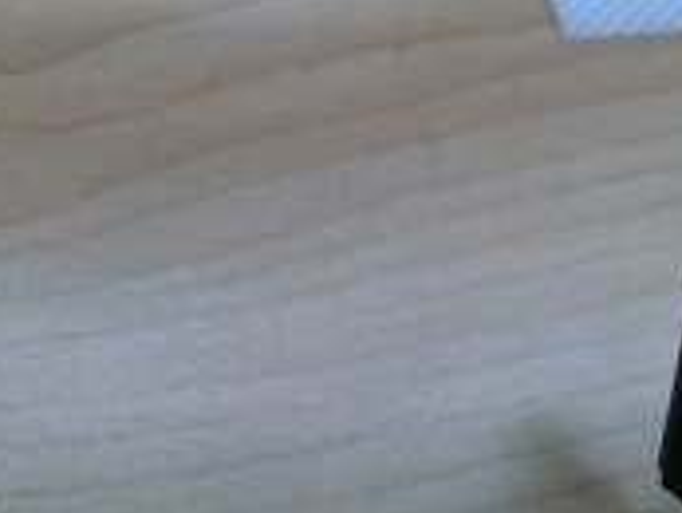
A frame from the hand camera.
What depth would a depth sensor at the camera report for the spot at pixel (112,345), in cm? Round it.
10
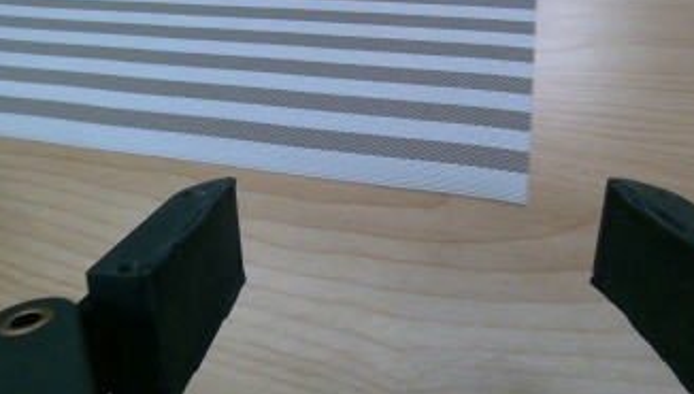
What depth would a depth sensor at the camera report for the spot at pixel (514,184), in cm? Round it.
17
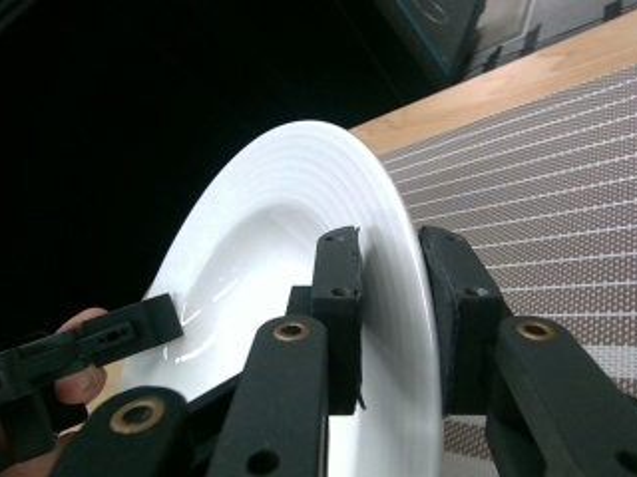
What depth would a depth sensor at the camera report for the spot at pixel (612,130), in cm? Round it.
19
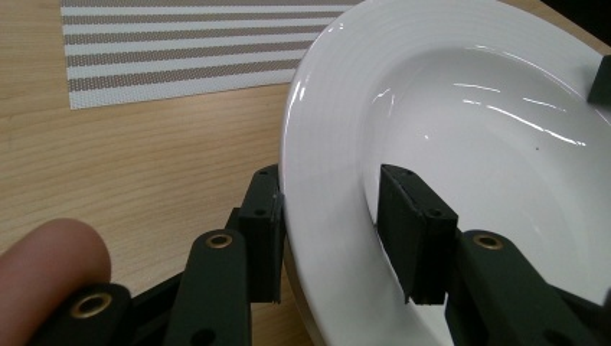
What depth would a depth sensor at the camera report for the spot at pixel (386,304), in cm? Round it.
8
